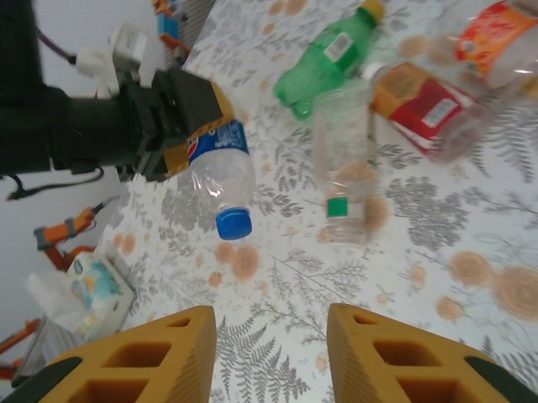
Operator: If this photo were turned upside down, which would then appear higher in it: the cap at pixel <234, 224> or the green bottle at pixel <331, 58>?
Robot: the cap
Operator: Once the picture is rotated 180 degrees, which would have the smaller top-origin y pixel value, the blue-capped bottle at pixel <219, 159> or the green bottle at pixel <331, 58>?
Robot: the blue-capped bottle
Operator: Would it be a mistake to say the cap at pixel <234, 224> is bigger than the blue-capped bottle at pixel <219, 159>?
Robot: yes
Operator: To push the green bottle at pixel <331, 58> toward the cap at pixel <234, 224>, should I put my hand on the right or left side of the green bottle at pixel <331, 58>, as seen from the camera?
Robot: right
